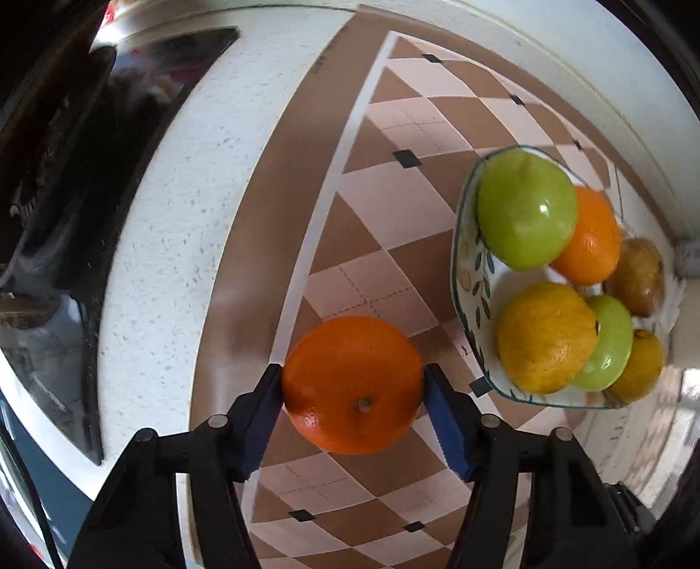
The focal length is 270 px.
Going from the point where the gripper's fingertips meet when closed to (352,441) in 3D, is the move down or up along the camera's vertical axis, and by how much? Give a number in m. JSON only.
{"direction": "down", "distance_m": 0.023}

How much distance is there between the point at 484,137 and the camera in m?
0.15

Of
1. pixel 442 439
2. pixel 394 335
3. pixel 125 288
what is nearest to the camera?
pixel 442 439

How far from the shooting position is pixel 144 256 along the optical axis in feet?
0.43

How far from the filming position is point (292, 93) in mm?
140

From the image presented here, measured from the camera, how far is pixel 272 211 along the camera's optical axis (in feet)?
0.45

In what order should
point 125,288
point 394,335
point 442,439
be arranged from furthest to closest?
point 125,288 > point 394,335 > point 442,439

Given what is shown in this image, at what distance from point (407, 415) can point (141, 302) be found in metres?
0.16

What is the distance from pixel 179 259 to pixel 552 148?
29.8cm

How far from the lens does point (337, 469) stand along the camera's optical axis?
0.456ft

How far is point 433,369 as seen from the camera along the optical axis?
11.0 cm

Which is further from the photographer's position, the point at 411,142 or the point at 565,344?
the point at 411,142

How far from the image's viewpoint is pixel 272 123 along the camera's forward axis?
0.14 m

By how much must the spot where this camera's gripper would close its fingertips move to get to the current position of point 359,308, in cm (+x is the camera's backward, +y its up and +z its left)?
(-1.1, 2.9, -0.4)

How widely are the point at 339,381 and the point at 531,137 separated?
233 millimetres

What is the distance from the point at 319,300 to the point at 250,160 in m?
0.09

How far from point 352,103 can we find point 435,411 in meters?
0.18

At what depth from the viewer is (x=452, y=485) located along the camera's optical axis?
14.5cm

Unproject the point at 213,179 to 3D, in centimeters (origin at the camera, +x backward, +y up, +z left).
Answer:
(-13.5, 7.1, 8.3)

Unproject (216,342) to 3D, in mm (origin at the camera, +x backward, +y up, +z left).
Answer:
(-134, -25, 75)

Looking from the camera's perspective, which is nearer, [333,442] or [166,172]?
[333,442]

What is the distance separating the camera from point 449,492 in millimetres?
145

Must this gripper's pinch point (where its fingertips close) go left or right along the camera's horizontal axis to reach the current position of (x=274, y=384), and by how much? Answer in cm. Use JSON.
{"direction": "left", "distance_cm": 3.1}

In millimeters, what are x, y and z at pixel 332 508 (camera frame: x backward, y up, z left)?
(-138, -141, 13)

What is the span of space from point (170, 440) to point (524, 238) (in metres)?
0.16

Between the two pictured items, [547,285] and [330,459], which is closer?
[547,285]

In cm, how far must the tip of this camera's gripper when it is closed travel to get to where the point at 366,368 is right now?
3.5
